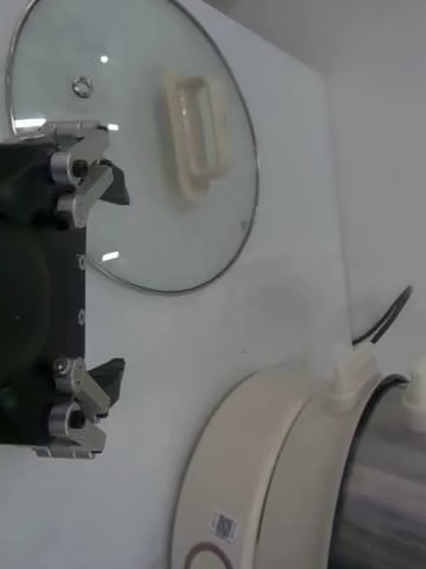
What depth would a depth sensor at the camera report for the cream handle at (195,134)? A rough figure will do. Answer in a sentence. From where the picture was taken, the cream handle at (195,134) is about 32 cm away.
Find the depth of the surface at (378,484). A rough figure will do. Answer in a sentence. The camera is separated from the surface at (378,484) by 27 cm.
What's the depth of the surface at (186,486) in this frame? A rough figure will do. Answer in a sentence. Relative to the camera, the surface at (186,486) sits at a depth of 35 cm.
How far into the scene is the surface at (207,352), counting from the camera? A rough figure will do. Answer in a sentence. From the viewpoint of this photo, the surface at (207,352) is 39 cm away.
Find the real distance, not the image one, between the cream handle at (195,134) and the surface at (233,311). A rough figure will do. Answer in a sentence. Measured point to point, the cream handle at (195,134) and the surface at (233,311) are 19 cm apart.
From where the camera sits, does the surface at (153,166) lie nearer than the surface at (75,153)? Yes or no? no
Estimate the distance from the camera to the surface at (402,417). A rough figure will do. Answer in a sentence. In this image, the depth of the surface at (402,417) is roughly 30 cm.
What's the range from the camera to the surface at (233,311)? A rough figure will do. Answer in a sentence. The surface at (233,311) has a depth from the camera of 43 cm.
